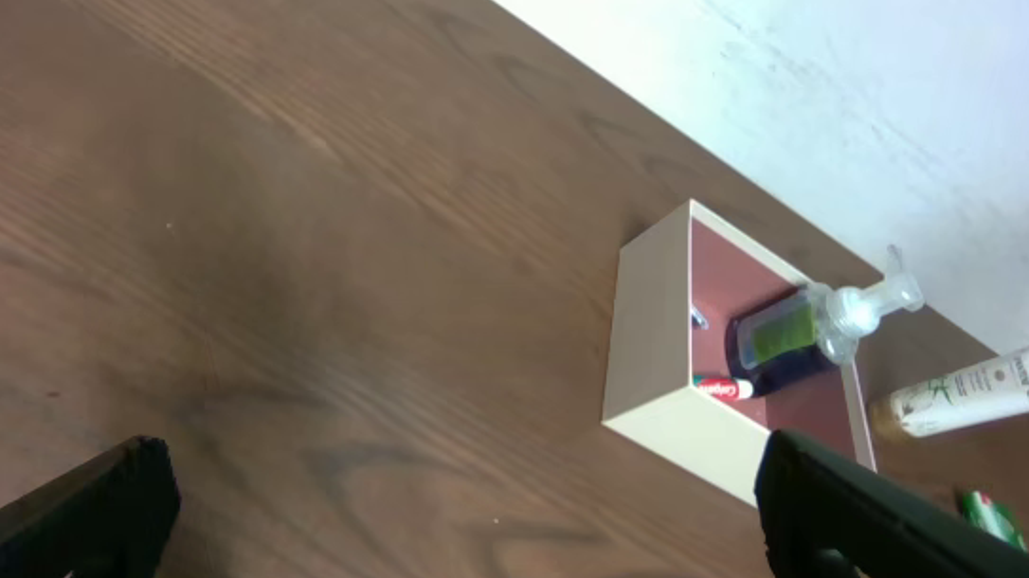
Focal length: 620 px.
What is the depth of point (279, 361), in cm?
37.8
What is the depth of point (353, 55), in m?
0.55
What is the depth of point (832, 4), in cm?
62.7
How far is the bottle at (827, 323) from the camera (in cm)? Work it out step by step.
Actual span ≈ 16.4 cm
Endpoints: (730, 367), (917, 284)
Span in pixels = √((917 - 730)² + (367 - 284)²) = 205 px
Depth = focal length · actual span / span in pixels = 620 · 16.4 / 205 = 49.6 cm
